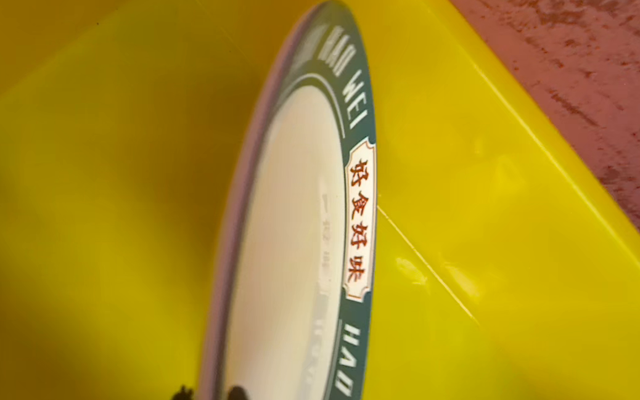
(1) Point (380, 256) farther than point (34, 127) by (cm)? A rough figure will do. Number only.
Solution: 8
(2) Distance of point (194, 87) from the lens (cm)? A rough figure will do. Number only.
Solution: 20
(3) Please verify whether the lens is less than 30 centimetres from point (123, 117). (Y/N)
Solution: Y.
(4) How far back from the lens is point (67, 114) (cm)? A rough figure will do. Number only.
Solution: 16
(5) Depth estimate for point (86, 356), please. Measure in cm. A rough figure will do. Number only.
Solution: 15
